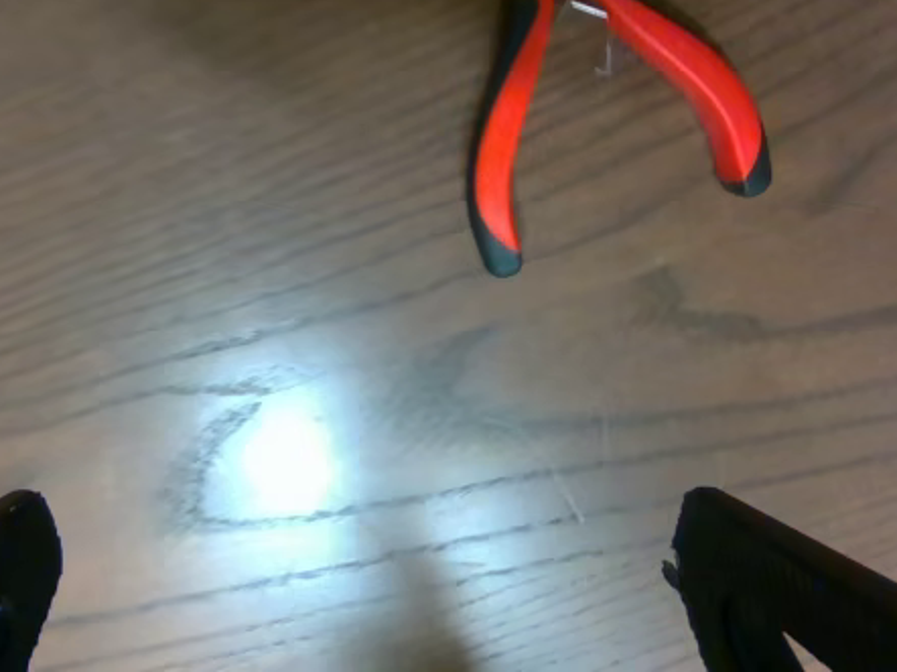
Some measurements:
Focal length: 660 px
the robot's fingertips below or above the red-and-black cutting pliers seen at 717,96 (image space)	below
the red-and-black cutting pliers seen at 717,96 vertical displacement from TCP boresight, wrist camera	5 cm up
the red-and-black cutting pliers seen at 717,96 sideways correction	9 cm right
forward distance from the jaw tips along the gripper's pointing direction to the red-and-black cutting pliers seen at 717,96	11 cm
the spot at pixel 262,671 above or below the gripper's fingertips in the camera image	below
